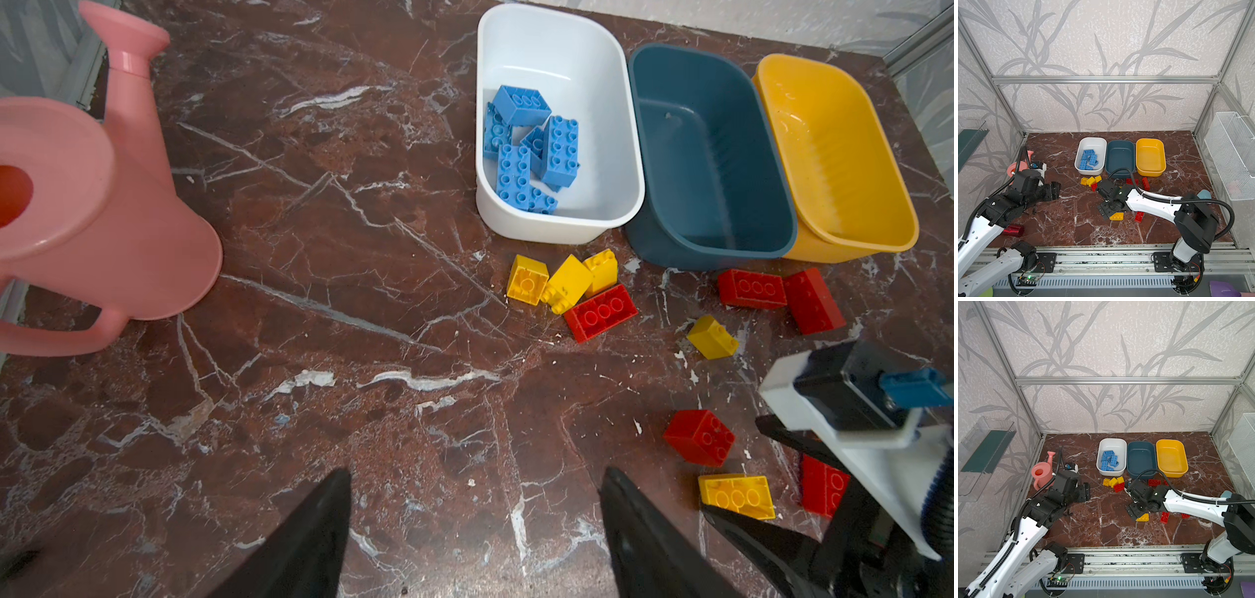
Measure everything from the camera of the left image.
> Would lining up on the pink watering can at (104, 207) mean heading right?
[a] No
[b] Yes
a
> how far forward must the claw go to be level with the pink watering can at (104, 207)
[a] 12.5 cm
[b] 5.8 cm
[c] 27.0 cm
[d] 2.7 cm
a
